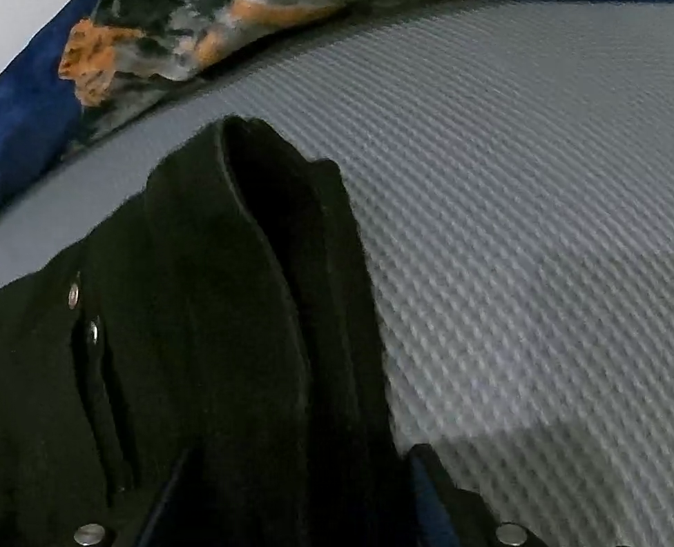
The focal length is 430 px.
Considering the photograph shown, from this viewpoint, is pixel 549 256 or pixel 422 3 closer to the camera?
pixel 549 256

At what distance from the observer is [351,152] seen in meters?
0.192

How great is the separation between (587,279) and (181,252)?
0.129 meters

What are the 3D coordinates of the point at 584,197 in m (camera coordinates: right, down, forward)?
(0.093, -0.032, 0.140)

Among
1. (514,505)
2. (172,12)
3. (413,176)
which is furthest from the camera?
(172,12)

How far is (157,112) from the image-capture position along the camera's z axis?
298 millimetres

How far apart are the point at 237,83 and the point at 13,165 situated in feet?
0.778

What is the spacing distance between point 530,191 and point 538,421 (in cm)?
8.5

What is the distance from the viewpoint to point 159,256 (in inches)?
4.83

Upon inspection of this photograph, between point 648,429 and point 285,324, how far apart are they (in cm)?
11.3

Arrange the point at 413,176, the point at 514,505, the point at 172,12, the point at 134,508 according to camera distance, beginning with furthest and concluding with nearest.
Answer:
the point at 172,12, the point at 413,176, the point at 514,505, the point at 134,508

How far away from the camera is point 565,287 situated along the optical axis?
0.419ft

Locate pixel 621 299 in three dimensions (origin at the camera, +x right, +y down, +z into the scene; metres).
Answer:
(0.095, 0.005, 0.118)

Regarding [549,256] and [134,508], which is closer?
[134,508]

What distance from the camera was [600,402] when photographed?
106 mm

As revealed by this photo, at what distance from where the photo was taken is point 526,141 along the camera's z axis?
0.161m

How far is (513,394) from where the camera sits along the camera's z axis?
11.9 centimetres

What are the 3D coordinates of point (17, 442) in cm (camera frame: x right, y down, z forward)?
(-15.3, 7.6, 14.9)

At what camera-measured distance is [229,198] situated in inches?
4.27

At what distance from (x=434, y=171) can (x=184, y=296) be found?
110 millimetres

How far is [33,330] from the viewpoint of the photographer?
170 mm

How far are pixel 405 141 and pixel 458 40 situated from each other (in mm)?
87
